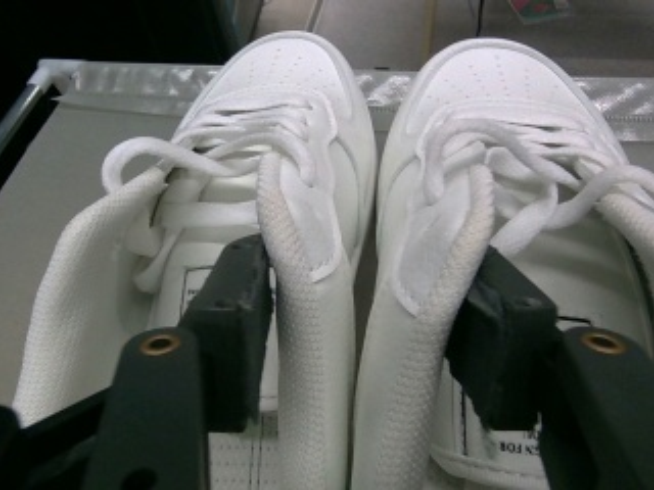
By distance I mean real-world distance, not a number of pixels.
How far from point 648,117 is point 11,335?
1.194ft

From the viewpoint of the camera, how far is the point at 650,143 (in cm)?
25.5

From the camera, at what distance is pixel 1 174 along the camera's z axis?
277 millimetres

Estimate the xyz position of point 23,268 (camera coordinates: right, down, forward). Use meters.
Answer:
(-0.163, 0.013, 0.234)

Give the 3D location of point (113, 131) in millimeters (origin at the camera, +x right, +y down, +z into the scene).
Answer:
(-141, -75, 288)

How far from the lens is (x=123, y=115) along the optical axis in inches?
11.64

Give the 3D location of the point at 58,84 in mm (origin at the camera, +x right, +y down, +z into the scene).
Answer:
(-194, -116, 313)

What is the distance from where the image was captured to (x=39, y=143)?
28.1 centimetres

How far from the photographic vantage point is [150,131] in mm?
287

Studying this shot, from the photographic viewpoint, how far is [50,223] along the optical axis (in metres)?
0.248

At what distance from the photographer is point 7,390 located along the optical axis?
19.9 centimetres

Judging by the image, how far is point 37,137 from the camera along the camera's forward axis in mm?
284

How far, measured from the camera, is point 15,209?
0.835 ft
